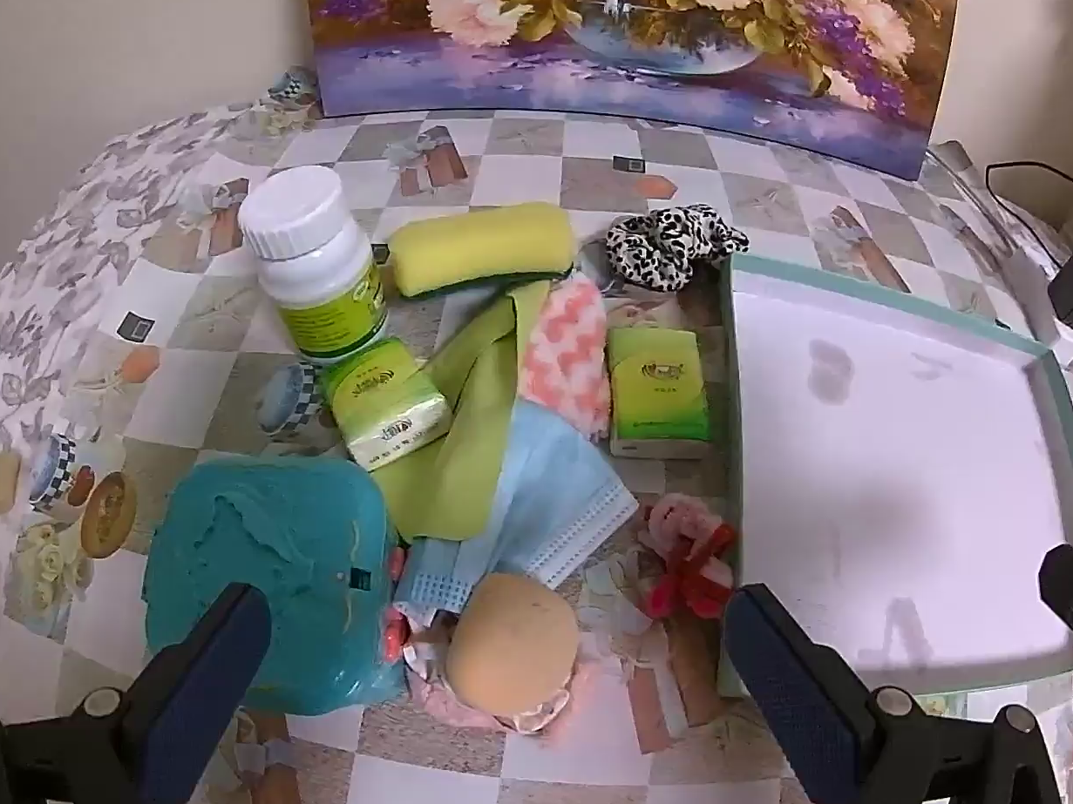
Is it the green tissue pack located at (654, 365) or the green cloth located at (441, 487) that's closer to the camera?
The green cloth.
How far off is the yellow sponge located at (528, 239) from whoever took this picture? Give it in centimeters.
26.2cm.
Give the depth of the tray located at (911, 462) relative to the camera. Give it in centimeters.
23.2cm.
